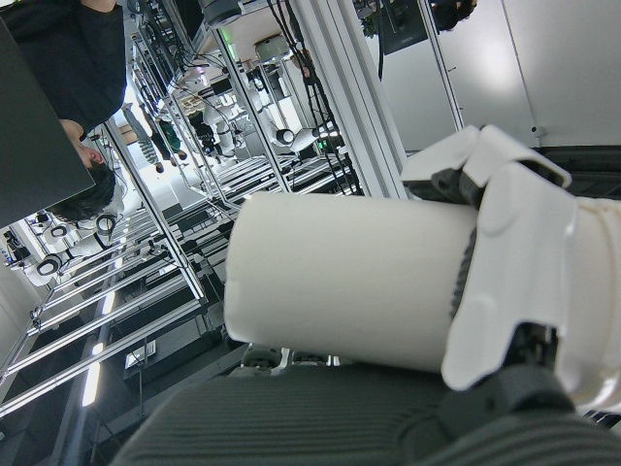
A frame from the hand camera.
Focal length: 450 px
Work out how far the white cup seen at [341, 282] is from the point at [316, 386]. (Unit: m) 0.027 meters
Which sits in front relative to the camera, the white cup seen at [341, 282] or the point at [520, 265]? the point at [520, 265]
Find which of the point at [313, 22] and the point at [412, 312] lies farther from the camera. the point at [313, 22]
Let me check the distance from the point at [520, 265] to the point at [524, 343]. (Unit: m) 0.015 meters
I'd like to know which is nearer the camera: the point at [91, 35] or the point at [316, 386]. the point at [316, 386]
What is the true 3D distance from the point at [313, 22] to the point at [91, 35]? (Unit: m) 1.012 meters
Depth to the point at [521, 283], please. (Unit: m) 0.088 meters
